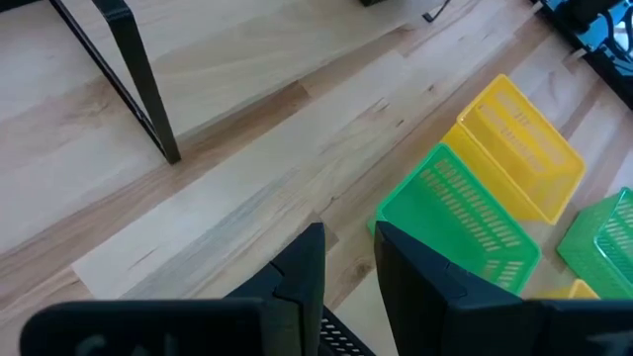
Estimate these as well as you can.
(1) From the camera's point of view, is the point at [165, 279] or the point at [258, 111] farther away?
Solution: Looks like the point at [258, 111].
(2) Now find how far the point at [258, 111] is from the point at [319, 159].
Solution: Roughly 8.2 cm in a straight line.
(3) How much distance separates the camera from the point at [268, 241]?
Solution: It's 30.0 cm away.
(4) Camera distance of the point at [319, 159]?
Solution: 34.2 cm.
(5) how far away is the point at [222, 132] from the point at [165, 279]
Solution: roughly 14.5 cm
(6) How much further away from here is the point at [447, 15] than the point at [100, 216]?
Solution: by 21.5 cm
(7) What distance is the point at [222, 132] from the camera at?
Solution: That's 31.8 cm.
(8) What distance is there between the point at [100, 216] and the point at [447, 15]?
Solution: Approximately 51.6 cm.
